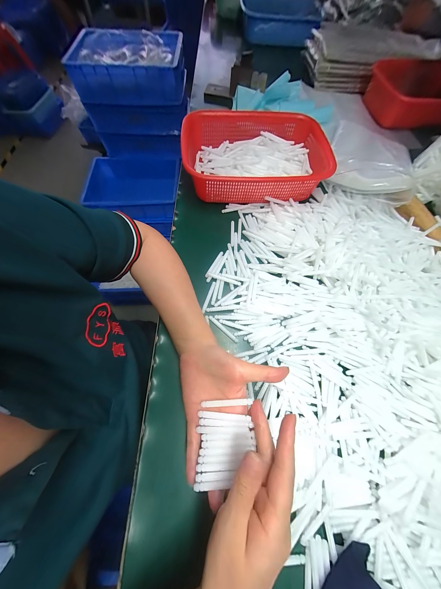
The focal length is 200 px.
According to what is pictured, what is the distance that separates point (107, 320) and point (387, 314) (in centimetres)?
40.2

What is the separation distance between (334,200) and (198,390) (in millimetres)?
445

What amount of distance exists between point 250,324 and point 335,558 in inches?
10.32

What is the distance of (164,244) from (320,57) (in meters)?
0.685

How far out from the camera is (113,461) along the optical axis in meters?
0.205

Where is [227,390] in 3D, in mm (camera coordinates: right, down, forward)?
(7, 107, 219)

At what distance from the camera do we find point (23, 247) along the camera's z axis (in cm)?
15.5

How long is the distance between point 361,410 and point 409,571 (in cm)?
14.9

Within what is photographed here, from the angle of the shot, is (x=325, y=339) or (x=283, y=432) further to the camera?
(x=325, y=339)

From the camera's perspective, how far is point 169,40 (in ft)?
2.447

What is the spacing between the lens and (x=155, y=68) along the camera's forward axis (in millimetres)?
693

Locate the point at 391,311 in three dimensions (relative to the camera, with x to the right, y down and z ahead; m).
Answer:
(0.269, 0.027, 0.308)

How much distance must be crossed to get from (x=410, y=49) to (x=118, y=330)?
106.8 centimetres

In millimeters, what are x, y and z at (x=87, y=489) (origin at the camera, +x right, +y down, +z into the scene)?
(-124, 182, 183)

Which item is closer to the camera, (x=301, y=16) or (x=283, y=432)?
(x=283, y=432)

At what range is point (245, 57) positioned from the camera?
19.23 inches

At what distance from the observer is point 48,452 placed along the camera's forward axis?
15.5 cm

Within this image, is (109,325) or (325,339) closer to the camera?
(109,325)

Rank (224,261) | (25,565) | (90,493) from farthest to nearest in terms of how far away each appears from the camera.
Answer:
(224,261), (90,493), (25,565)

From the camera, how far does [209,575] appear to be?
0.460 feet

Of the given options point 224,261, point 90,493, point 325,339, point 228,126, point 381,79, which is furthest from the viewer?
point 381,79

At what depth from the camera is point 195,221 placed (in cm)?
39.4

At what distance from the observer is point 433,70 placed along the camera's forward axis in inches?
20.76
